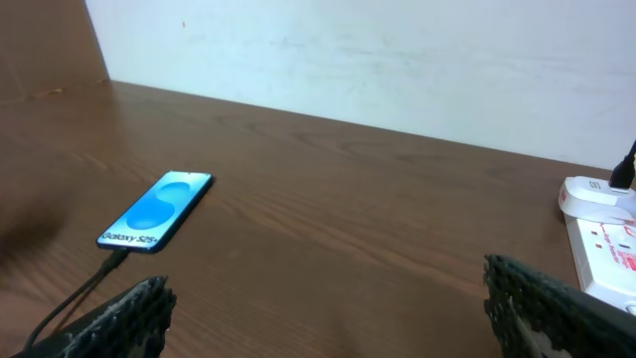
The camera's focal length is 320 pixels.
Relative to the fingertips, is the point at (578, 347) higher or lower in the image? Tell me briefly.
The point at (578, 347) is lower in the image.
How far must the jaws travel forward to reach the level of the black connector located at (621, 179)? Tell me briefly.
Approx. 246 mm.
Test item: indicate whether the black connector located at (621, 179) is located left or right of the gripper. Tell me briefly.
From what I can see, right.
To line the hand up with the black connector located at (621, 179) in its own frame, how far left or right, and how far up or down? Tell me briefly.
The gripper should go 331 mm right and 75 mm down.
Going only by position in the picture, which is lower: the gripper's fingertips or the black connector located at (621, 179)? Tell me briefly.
In the picture, the gripper's fingertips appear lower than the black connector located at (621, 179).
